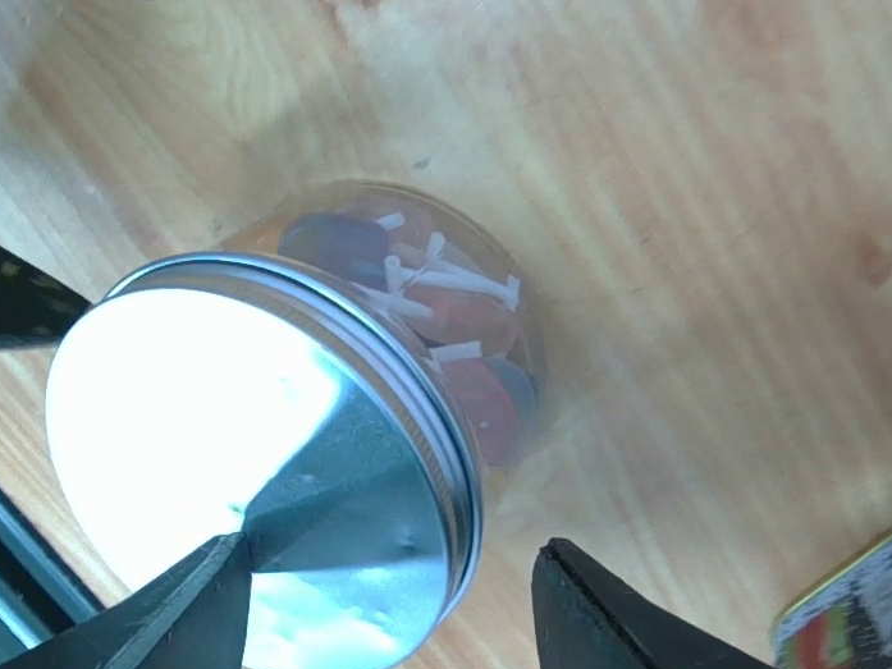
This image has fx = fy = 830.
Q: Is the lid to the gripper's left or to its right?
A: Left
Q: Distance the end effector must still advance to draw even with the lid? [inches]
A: 0.3 inches
